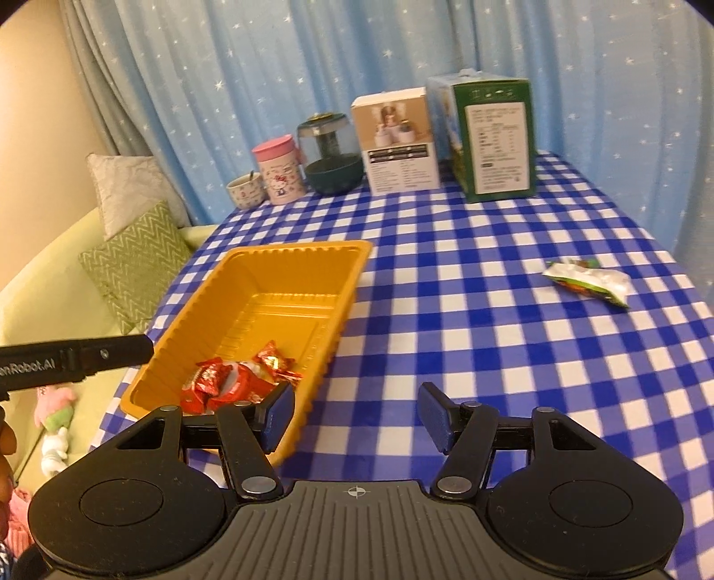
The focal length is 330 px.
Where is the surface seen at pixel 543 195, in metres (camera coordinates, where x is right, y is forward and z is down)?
(0.329, 0.493, -0.199)

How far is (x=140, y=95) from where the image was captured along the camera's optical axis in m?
0.96

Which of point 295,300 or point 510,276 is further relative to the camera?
point 295,300

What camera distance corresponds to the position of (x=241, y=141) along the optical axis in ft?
3.26

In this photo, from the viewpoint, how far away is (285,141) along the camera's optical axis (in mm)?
645

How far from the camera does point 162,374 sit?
0.33 meters

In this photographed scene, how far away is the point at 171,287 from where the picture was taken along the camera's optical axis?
1.824 feet

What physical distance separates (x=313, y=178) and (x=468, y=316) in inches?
18.68

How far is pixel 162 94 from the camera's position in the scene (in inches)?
36.77

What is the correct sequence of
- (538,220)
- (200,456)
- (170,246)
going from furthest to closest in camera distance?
(170,246), (538,220), (200,456)

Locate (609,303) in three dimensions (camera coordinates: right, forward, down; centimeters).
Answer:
(29.3, 30.4, -0.7)

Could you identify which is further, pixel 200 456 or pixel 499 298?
pixel 499 298

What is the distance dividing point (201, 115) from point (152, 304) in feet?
2.44

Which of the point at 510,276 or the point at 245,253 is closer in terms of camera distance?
the point at 510,276

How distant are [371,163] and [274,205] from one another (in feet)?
0.84

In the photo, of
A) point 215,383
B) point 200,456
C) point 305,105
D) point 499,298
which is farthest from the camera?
point 305,105

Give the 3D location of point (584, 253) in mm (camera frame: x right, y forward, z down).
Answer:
(309, 370, -75)

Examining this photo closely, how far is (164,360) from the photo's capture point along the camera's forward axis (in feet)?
1.10

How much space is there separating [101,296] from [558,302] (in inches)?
57.57

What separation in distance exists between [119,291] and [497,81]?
4.311ft

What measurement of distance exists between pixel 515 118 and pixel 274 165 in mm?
489

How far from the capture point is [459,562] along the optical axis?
3.8 centimetres

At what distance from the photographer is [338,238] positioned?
0.53 meters
